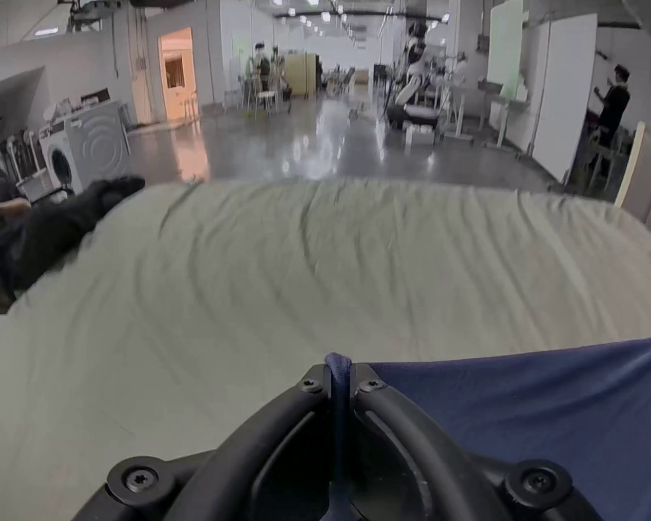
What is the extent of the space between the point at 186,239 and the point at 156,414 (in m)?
0.48

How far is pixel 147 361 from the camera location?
364 millimetres

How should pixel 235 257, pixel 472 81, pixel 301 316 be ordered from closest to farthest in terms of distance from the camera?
1. pixel 301 316
2. pixel 235 257
3. pixel 472 81

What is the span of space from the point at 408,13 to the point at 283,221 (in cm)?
723.8

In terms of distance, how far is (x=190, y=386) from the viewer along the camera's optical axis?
13.40 inches

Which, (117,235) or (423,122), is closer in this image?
(117,235)

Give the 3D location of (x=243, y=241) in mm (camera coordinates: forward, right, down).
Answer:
(677, -206, -48)

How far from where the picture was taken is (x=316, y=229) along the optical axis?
28.73 inches

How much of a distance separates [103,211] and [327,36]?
295.10 inches

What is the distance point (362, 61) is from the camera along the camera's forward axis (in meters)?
5.88

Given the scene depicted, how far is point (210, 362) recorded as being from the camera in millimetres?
379

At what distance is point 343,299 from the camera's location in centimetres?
50.8

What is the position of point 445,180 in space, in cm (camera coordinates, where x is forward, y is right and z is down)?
(293.8, 138.8, -92.3)

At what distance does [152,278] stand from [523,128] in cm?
417.5

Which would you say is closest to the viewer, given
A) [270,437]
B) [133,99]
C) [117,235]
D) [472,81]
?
[270,437]

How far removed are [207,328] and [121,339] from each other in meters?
0.17

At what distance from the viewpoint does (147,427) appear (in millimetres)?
277

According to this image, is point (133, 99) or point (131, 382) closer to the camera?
point (131, 382)

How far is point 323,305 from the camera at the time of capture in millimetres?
492

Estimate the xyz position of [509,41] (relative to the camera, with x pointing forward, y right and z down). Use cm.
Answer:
(249.1, 258.2, -308.4)

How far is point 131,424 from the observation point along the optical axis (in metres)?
0.27

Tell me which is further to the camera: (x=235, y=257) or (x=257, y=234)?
(x=257, y=234)

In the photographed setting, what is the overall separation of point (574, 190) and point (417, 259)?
2.67 m
